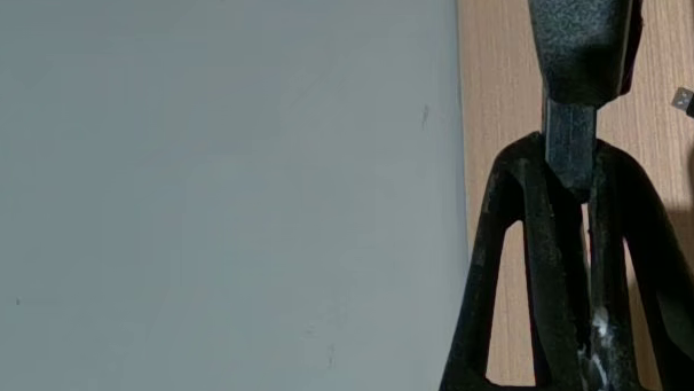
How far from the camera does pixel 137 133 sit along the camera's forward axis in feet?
1.58

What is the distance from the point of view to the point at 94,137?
18.35 inches

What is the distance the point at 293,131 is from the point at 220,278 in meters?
0.12

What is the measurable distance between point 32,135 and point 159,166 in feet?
0.23

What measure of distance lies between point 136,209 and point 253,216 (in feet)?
0.24

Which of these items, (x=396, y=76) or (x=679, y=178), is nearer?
(x=679, y=178)

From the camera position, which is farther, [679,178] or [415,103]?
[415,103]

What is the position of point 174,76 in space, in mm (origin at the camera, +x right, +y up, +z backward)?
(-104, 75, -499)

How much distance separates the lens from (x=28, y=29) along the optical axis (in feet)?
1.50

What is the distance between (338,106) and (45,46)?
0.632ft

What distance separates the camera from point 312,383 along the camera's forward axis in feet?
1.68

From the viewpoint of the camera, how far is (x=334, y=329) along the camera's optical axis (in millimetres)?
527

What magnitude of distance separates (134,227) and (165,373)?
87mm

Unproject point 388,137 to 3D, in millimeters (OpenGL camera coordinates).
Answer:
(34, 45, -584)

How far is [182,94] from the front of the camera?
500mm

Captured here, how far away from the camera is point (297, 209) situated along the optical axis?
529 mm

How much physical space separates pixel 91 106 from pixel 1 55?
0.05 metres

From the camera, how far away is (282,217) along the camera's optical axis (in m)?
0.52

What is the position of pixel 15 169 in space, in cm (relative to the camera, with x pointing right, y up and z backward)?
(-17.3, 1.4, -44.2)

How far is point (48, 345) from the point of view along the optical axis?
0.43m
